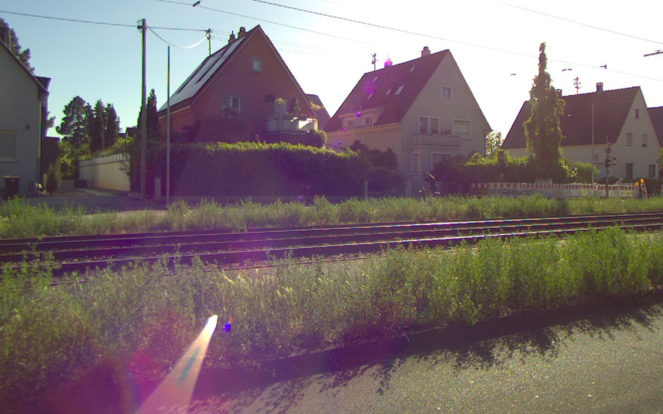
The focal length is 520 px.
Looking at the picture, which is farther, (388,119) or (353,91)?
(353,91)

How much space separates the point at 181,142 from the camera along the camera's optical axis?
29.5m

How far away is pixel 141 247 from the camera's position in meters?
9.97

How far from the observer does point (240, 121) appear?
104 feet

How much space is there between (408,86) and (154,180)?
23.2m

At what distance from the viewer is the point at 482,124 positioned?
42950 mm

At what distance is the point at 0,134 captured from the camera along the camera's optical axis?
25034 millimetres

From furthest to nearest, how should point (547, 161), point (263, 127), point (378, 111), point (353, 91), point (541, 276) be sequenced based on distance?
1. point (353, 91)
2. point (378, 111)
3. point (547, 161)
4. point (263, 127)
5. point (541, 276)

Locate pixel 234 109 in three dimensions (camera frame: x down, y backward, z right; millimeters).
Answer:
(-5844, -31554, -6032)

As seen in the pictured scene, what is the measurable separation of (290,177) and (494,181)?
47.2 ft

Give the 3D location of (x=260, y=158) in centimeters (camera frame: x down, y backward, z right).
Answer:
(-236, -2551, -356)

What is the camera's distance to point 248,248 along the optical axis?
10790mm

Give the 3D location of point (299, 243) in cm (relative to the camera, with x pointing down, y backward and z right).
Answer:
(77, -1126, -70)

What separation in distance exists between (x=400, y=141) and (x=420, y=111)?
118 inches

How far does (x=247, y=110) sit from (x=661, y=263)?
2732 cm

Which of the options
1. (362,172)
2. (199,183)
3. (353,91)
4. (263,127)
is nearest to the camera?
(199,183)

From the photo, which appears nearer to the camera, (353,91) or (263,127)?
(263,127)

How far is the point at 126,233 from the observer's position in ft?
39.4

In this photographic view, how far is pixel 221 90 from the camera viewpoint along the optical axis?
30815 millimetres

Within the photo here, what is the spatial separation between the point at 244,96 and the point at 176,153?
30.2ft

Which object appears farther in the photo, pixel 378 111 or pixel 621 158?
pixel 621 158

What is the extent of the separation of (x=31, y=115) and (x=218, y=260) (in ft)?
71.9

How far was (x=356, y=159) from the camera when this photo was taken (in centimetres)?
2918
